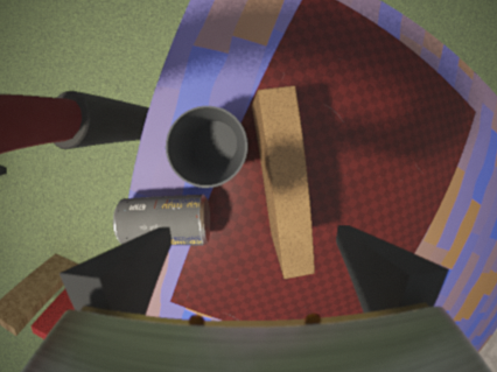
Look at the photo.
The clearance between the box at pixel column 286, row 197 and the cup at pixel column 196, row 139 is 0.6 inches.
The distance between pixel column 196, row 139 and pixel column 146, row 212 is 4.6 inches.
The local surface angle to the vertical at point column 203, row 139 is 90 deg.
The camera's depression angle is 78 deg.
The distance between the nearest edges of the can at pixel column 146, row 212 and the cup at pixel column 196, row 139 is 1.1 inches.
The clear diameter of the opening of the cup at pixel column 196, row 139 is 3.2 inches.
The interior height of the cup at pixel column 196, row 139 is 3.2 inches.
